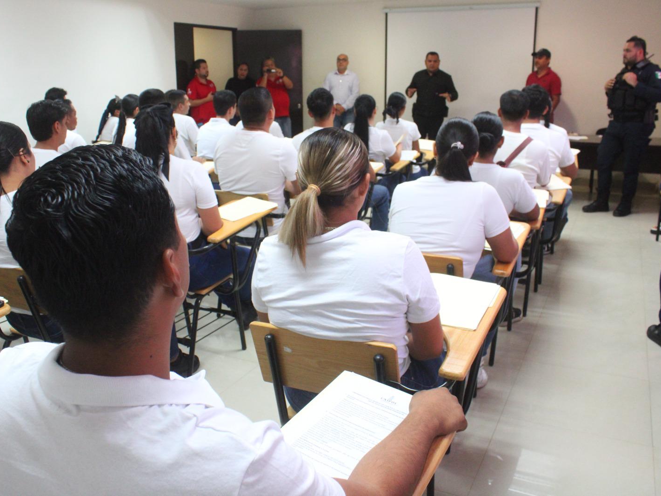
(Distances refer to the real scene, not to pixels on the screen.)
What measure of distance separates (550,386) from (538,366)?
194mm

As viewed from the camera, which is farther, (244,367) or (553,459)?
(244,367)

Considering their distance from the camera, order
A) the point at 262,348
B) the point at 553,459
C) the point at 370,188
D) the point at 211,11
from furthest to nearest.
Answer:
the point at 211,11
the point at 370,188
the point at 553,459
the point at 262,348

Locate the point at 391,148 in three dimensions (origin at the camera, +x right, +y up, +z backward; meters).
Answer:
(0.52, 0.85, -4.70)

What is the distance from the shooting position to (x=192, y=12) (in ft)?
27.5

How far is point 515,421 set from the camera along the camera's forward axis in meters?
2.35

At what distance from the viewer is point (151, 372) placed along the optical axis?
695 millimetres

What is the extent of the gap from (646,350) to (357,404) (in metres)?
2.38

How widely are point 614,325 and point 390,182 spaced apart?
2.38 metres

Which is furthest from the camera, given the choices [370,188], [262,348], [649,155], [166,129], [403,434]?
[649,155]

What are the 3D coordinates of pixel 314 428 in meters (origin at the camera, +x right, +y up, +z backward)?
(-0.03, -0.35, -1.08)

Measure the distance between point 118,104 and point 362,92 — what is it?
4607mm

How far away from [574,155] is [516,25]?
4.31 metres

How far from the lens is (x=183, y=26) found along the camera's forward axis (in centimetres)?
825

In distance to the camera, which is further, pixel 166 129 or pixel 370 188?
pixel 370 188

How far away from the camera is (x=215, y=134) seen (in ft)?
15.5

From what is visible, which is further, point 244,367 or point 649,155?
point 649,155

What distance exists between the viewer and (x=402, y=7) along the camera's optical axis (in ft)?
28.0

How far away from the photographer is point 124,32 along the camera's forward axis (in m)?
7.15

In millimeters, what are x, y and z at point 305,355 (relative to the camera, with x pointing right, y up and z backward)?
(-69, -300, -1535)

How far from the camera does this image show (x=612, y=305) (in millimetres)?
3453

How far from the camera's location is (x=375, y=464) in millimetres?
888

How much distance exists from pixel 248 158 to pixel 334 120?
5.75 m
